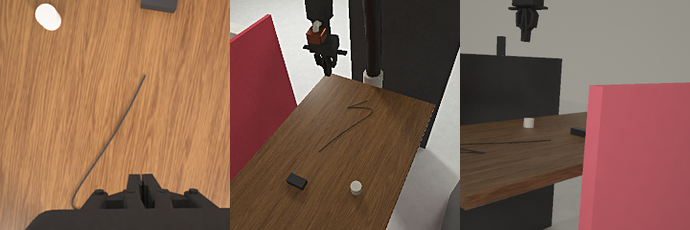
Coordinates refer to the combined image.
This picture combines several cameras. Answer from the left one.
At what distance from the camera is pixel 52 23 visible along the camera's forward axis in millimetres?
398

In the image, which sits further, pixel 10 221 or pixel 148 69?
pixel 10 221

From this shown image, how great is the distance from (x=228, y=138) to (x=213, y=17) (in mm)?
224

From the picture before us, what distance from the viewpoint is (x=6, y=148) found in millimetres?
444

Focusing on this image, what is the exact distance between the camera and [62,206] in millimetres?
448

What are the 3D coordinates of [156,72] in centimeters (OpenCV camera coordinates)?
(7.5, -7.8, 42.5)

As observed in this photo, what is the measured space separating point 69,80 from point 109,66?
0.248 ft

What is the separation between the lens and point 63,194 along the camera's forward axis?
0.447 meters

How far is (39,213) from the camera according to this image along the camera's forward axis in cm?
45.1

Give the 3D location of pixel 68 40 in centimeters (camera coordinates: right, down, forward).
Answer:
(-8.3, -13.3, 42.7)

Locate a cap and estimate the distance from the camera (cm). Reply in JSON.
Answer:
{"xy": [48, 16], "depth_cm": 39.7}

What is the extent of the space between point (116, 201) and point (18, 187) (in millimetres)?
395

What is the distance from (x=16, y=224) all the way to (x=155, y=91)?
36.1 centimetres

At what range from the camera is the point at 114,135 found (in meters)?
0.436

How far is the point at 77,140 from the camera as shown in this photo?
1.440ft

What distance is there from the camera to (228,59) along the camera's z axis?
42.0 cm
